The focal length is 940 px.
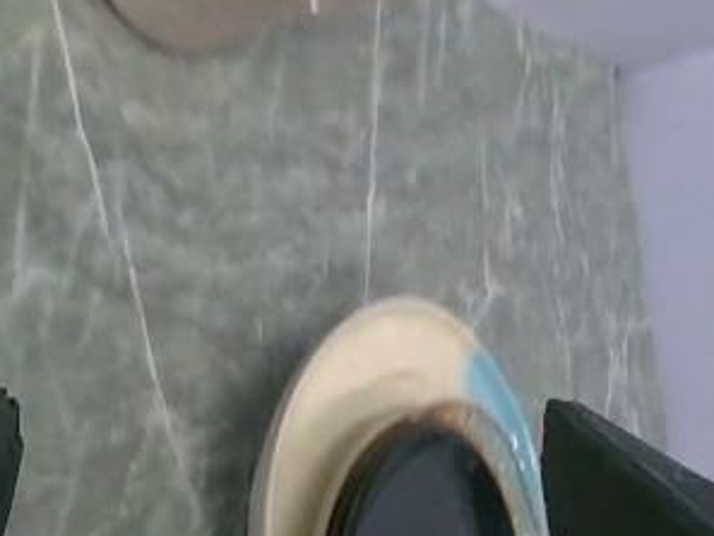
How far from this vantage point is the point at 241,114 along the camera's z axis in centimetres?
43.5

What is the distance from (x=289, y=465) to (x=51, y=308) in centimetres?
10.4

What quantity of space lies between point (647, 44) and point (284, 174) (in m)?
0.44

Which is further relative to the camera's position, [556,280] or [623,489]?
[556,280]

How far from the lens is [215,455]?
384mm

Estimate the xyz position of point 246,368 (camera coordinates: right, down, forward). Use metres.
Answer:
(-0.048, 0.044, 0.407)

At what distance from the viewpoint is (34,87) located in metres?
0.35

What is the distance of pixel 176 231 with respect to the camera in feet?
1.28

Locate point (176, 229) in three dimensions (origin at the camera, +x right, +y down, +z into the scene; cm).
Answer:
(-7.5, -1.6, 39.1)

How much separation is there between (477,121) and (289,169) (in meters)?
0.19

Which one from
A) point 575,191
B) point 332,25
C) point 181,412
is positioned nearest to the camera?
point 181,412

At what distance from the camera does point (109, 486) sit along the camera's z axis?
1.120 ft

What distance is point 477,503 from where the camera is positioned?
0.40m

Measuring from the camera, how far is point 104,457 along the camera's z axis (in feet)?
1.12

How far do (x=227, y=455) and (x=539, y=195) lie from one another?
0.35 meters

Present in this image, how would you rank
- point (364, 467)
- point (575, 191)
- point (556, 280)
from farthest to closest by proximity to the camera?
1. point (575, 191)
2. point (556, 280)
3. point (364, 467)

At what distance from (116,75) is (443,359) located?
0.19 m

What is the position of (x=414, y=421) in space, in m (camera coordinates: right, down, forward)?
(0.022, 0.060, 0.365)

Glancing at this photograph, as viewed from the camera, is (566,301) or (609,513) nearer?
(609,513)

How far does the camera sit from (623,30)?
0.74 m

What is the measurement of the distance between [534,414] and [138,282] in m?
0.32

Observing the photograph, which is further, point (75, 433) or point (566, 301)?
point (566, 301)

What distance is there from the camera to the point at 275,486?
33.9 centimetres
